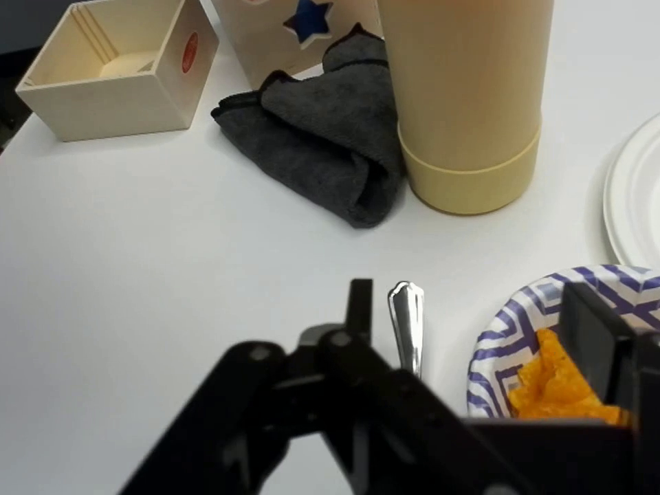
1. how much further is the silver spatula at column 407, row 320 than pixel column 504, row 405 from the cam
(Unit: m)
0.055 meters
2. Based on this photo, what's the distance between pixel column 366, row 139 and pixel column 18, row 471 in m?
0.303 meters
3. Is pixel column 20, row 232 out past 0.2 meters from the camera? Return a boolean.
true
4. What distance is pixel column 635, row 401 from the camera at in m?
0.088 meters
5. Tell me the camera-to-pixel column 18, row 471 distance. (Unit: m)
0.323 meters
